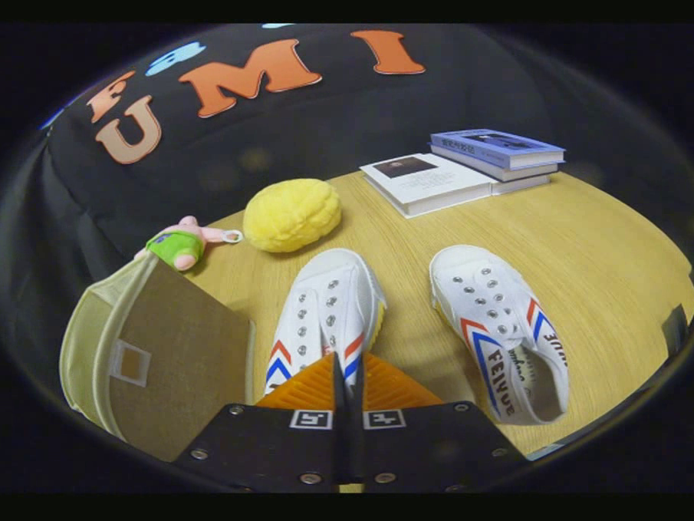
Query: Is the yellow sponge at [291, 215] or the storage box at [159, 358] the nearer one?
Result: The storage box.
Query: What's the as-the-crow-flies distance from the storage box at [159, 358] to the yellow sponge at [291, 215]?
Result: ~256 mm.
Query: Tell me the distance between the point at [373, 232] and the point at [209, 113].
Result: ~623 mm.
